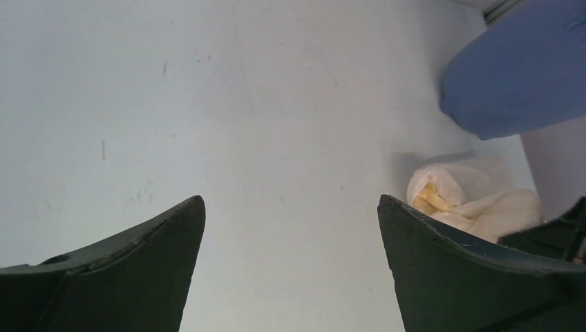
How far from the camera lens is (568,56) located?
0.416 meters

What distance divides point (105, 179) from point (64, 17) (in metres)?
0.226

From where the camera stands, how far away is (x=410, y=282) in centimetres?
11.0

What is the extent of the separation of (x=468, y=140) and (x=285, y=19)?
0.452 metres

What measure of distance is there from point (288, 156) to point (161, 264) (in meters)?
0.366

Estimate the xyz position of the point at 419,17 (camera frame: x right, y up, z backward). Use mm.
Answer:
(285, 342, -674)

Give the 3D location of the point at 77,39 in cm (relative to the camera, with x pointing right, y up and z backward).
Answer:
(-28.6, 16.9, -38.7)

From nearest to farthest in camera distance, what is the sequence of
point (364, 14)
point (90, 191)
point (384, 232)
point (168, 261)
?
point (168, 261) < point (384, 232) < point (90, 191) < point (364, 14)

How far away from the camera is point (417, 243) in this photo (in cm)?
10.3

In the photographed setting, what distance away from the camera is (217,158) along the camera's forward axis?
41.8 centimetres

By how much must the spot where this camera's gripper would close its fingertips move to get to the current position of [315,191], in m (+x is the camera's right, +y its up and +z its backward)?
(0.034, -0.021, -0.314)

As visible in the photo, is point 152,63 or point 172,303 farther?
point 152,63

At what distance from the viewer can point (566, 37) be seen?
411mm

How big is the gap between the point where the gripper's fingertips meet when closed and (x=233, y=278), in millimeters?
280

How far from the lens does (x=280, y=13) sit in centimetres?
52.4

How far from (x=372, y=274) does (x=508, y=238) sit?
8.21 inches

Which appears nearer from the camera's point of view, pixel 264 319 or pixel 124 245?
pixel 124 245

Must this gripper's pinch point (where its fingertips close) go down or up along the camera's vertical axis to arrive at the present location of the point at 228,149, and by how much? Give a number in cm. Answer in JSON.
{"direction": "up", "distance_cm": 4.3}

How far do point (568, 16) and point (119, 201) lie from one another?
25.30 inches

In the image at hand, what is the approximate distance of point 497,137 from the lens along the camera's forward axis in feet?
2.211

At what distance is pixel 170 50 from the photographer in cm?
43.1

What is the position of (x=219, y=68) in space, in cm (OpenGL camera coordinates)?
(-11.5, 15.1, -45.3)

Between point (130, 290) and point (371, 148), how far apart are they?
48.5 centimetres

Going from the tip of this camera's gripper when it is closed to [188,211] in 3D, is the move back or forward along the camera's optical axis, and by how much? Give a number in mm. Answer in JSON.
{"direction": "back", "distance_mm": 24}

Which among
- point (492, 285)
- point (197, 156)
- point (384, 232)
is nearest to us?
point (492, 285)

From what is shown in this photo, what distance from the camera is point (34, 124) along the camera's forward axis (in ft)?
1.134

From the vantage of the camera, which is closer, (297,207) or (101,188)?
(101,188)
